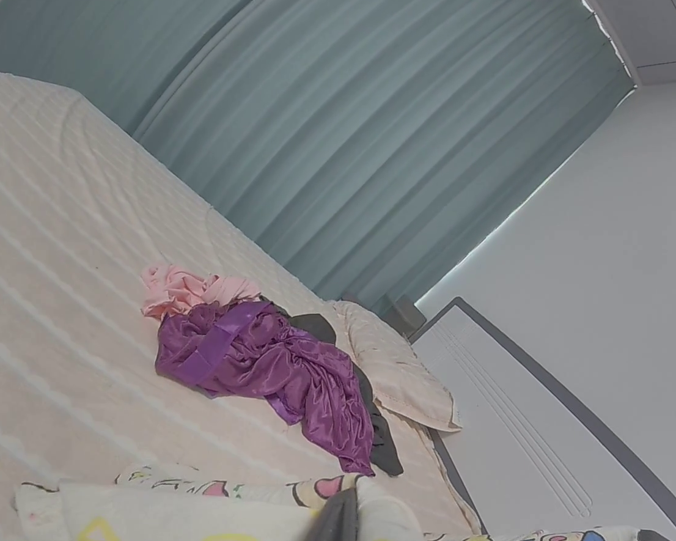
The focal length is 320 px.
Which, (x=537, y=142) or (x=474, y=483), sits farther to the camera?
(x=537, y=142)

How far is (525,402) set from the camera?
837 mm

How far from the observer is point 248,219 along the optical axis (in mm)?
1638

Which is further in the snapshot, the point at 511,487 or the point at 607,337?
the point at 607,337

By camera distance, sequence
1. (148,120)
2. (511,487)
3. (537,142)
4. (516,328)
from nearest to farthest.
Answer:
(511,487)
(516,328)
(148,120)
(537,142)

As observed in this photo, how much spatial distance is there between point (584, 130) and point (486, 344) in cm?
162.9

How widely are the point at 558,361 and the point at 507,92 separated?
4.910 ft

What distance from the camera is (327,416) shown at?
54.9cm

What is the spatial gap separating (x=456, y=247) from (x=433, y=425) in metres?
1.140

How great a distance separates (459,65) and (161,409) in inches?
75.95

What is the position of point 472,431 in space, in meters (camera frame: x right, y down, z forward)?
(0.447, 0.518, 0.896)

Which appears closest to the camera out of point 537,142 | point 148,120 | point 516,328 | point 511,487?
point 511,487

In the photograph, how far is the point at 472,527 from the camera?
0.626 metres

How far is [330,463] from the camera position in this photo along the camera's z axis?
50.4 cm

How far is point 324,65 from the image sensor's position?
1.471 m

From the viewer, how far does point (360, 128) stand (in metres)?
1.570

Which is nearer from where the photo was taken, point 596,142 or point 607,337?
point 607,337

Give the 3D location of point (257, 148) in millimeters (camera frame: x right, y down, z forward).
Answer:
(-399, -617, 1553)

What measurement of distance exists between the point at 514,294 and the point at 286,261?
1.145 m

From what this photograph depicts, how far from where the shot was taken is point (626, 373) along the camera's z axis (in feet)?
2.149

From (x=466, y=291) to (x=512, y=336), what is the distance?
0.469 m

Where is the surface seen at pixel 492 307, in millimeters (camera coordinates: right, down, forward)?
(692, 147, 1315)

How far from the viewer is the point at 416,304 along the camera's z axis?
184.3 cm
